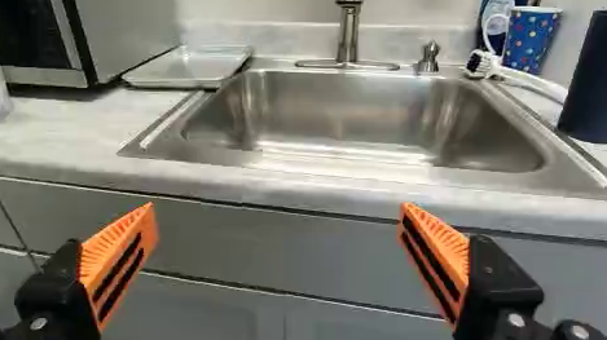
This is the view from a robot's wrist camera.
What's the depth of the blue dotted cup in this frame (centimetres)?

61.9

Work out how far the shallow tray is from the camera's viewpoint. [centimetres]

76.9

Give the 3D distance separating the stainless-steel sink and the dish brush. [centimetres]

45.1

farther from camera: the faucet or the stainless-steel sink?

faucet

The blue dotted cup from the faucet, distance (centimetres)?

37.1

